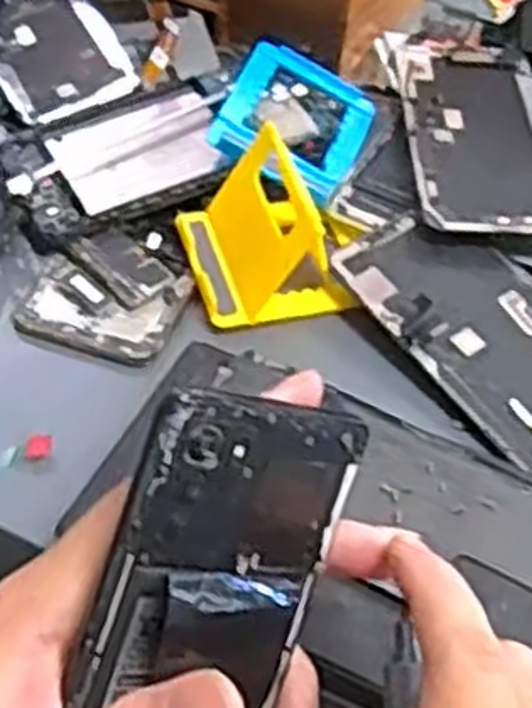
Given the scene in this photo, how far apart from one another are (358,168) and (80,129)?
0.142 metres

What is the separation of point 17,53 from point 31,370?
0.703ft

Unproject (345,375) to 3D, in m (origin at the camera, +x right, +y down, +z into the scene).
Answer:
(0.033, 0.009, 0.453)

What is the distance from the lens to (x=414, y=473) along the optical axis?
0.411m

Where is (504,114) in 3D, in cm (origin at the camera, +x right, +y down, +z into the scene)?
(12.2, -12.4, 55.5)

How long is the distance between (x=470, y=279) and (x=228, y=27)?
0.224 m

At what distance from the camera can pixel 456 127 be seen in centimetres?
54.2

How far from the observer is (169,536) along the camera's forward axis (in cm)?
27.0

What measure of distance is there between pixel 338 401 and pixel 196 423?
175 millimetres

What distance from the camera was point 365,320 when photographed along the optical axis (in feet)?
1.574

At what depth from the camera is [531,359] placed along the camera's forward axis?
464mm

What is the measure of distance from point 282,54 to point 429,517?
0.276m

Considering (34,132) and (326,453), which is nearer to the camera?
(326,453)

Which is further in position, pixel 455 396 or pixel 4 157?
pixel 4 157

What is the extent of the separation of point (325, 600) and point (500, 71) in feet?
1.090

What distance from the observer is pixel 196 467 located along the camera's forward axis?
270 millimetres

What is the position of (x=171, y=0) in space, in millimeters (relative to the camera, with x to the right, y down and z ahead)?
(-54, -203, 610)

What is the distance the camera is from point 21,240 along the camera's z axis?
49.8cm

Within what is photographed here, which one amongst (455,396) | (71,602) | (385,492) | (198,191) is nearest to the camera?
(71,602)

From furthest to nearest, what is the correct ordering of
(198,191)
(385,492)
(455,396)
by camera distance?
(198,191)
(455,396)
(385,492)

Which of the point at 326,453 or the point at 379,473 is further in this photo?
the point at 379,473

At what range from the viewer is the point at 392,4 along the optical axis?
0.626 metres

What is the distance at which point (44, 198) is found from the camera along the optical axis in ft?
1.660
